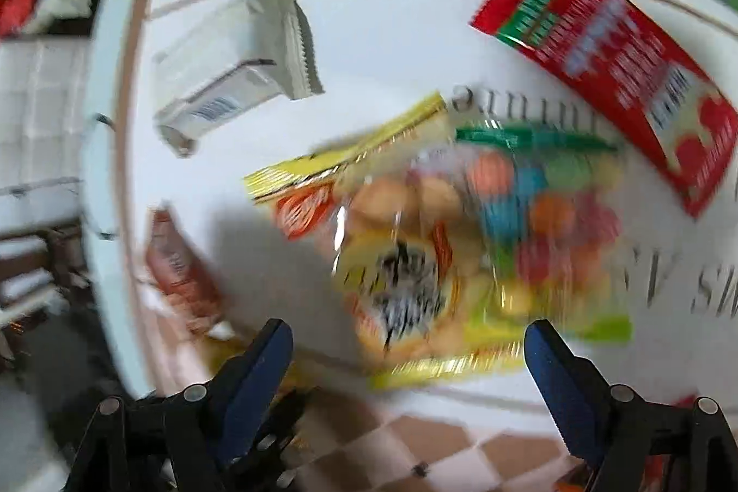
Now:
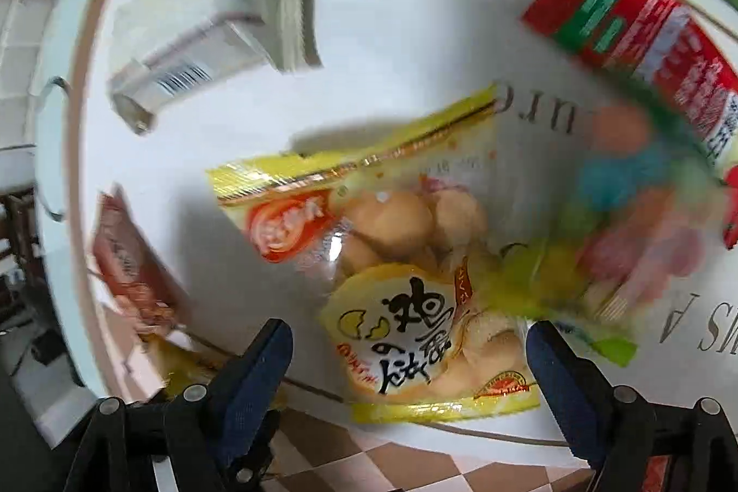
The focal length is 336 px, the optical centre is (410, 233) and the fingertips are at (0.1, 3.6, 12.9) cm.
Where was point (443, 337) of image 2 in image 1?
[433, 293]
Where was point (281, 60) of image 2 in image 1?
[292, 91]
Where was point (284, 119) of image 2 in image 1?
[298, 134]
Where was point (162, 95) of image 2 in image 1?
[201, 124]
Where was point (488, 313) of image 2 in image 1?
[475, 278]
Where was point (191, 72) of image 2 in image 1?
[223, 105]
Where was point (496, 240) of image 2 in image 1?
[470, 209]
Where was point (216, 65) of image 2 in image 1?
[242, 98]
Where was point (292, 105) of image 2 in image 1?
[304, 124]
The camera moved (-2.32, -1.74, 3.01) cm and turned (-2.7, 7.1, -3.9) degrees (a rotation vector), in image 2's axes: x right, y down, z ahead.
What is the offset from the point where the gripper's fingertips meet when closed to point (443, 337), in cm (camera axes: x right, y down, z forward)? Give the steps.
Match in image 1: (433, 293)
Lens distortion: small
With the camera's turn undone = (433, 293) rotated by (2.7, -7.1, 3.9) degrees = (388, 277)
Parallax in y = 277 - 337 = -60 px
Pixels from centre = 277 - 233 = 44 px
Depth = (focal length * move down - pixels from centre * move ahead) / parallax = (336 * (-1.74) - 44 * 3.01) / (-60) = (-584.64 - 132.44) / (-60) = -717.08 / (-60) = 12.0 cm
Right of the camera = (x - centre x) * depth / focal length = (443 - 410) * 12.0 / 336 = 1.2 cm
Down from the camera = (y - centre y) * depth / focal length = (337 - 233) * 12.0 / 336 = 3.7 cm
Offset = (right, down, depth) - fingertips = (1.2, 3.7, 12.0) - (0.1, 3.6, 12.9) = (1.1, 0.1, -0.9) cm
Between the fingers? yes
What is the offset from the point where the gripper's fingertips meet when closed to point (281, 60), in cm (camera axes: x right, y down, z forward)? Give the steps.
Match in image 1: (292, 91)
Lens distortion: too large to triangulate
Depth: about 11.9 cm
Right of the camera: about -5.4 cm
Down from the camera: about -7.2 cm
Offset = (right, down, depth) - fingertips = (-5.4, -7.2, 11.9) - (0.1, 3.6, 12.9) = (-5.5, -10.8, -1.0) cm
Between the fingers? no
